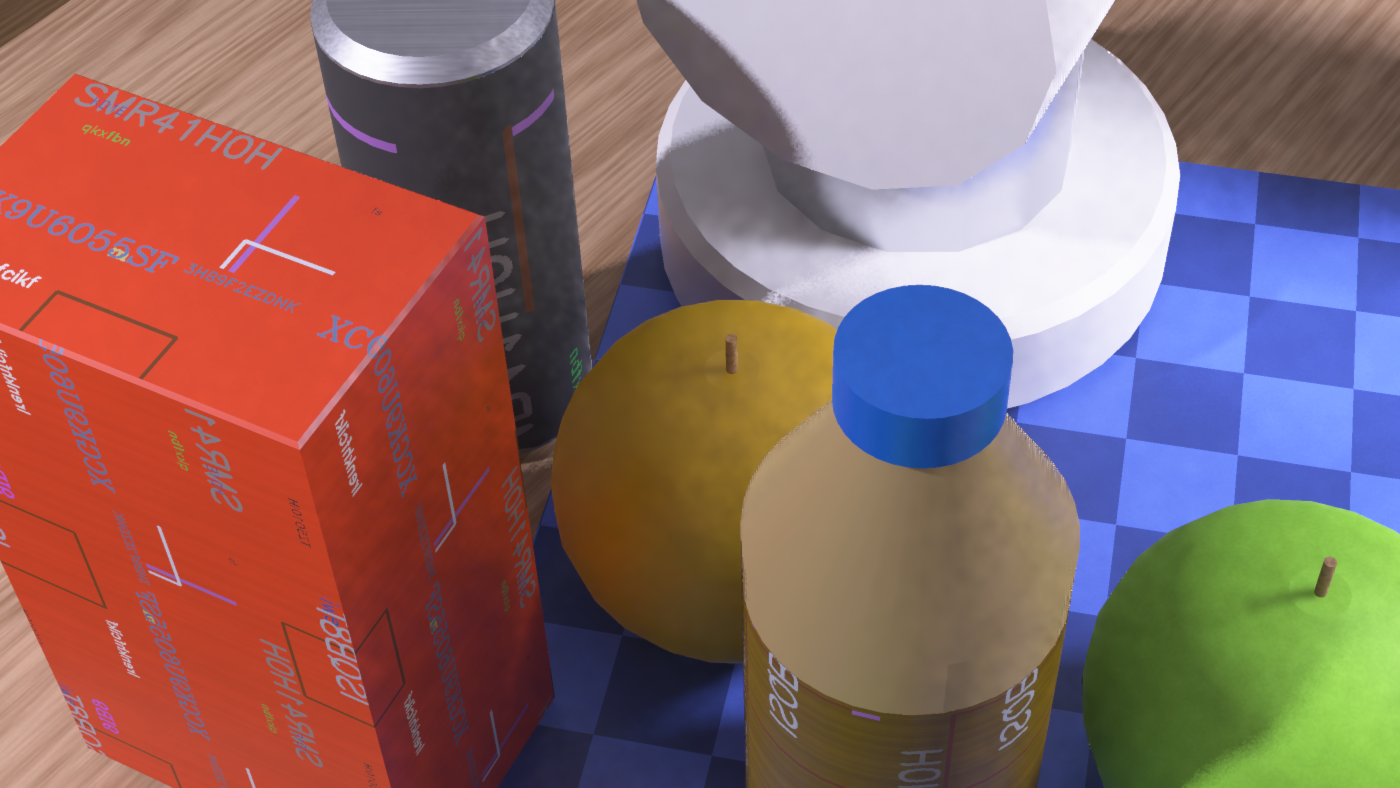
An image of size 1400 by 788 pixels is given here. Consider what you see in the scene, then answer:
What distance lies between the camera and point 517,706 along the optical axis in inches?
18.91

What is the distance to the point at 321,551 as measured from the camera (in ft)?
1.212

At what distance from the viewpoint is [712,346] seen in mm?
469

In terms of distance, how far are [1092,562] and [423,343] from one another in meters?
0.212

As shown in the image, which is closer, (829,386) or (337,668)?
(337,668)

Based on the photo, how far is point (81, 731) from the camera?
0.490m

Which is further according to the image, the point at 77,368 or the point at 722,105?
the point at 722,105

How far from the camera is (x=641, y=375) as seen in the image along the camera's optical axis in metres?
0.468

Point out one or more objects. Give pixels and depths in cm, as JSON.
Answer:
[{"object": "can", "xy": [477, 150], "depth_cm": 46.5}, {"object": "bottle", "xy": [906, 565], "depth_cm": 36.8}]

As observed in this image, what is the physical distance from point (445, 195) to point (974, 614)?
16.6 cm

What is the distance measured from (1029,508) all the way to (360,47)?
0.578 feet

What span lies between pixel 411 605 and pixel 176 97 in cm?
28.8

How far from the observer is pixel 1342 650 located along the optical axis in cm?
41.5

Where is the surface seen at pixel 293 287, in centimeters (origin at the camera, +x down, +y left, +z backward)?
(-1.8, 7.0, -37.0)

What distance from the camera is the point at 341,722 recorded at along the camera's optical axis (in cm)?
41.8

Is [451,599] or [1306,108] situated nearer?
[451,599]

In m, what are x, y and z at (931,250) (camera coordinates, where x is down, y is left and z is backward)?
(-0.036, -0.059, -0.544)

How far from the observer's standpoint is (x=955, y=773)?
40.4 cm
